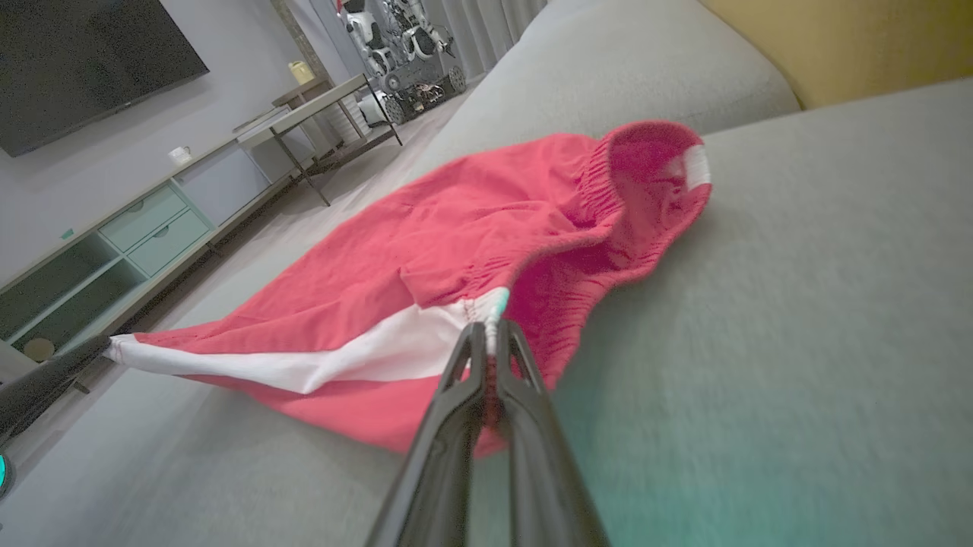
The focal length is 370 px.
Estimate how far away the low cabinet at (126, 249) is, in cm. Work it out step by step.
Actual size ~ 39.2 cm
Opposite edges: (104, 218), (157, 293)
Size in the image = sqrt((157 - 104)**2 + (293 - 218)**2) = 92 px
Distance = focal length * actual size / size in the image = 370 * 39.2 / 92 = 157.7 cm
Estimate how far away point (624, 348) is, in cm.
15.3
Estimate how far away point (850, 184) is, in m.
0.171
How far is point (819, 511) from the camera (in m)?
0.095
